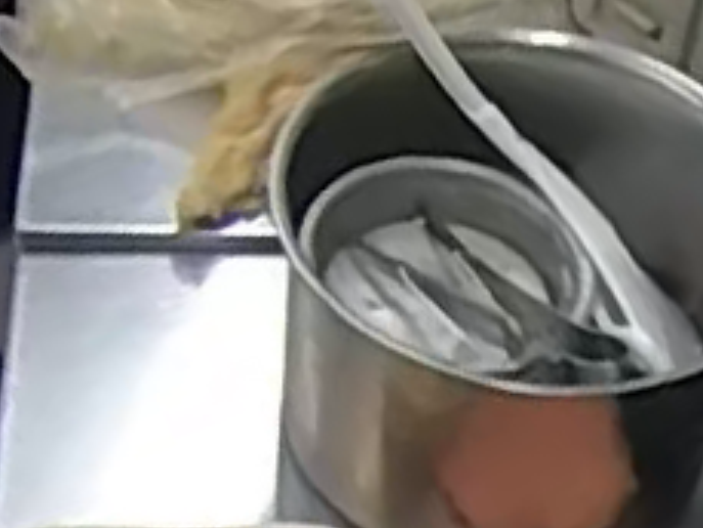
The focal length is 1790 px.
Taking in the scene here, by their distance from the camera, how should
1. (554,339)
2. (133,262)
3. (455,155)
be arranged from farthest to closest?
(133,262), (455,155), (554,339)

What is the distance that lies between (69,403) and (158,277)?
8.1cm

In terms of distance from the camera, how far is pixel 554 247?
0.719 metres

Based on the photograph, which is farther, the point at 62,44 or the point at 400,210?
the point at 62,44

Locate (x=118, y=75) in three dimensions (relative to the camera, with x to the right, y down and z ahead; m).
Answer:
(-0.112, -0.091, 0.861)

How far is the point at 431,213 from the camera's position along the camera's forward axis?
72.6cm

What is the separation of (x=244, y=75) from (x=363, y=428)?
220mm

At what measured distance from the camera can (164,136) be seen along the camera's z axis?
0.850m

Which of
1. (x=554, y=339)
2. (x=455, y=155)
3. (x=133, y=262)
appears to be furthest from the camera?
(x=133, y=262)

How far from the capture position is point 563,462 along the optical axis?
0.699m

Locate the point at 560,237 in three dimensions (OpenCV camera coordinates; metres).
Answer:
(0.083, -0.010, 0.716)

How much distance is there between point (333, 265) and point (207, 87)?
0.607 ft

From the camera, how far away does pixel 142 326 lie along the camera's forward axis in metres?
0.785

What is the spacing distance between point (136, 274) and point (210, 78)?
0.109m

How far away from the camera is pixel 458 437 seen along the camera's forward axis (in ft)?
2.277

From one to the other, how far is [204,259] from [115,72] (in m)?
0.116

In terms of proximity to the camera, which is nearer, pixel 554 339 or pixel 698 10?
pixel 554 339

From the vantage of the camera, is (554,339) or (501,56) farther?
(501,56)

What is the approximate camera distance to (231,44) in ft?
2.817

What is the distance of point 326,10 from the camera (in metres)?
0.862

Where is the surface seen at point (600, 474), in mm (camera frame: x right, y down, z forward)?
(96, 81, 697)

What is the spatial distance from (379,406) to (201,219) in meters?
0.153

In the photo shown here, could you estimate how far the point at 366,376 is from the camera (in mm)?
684
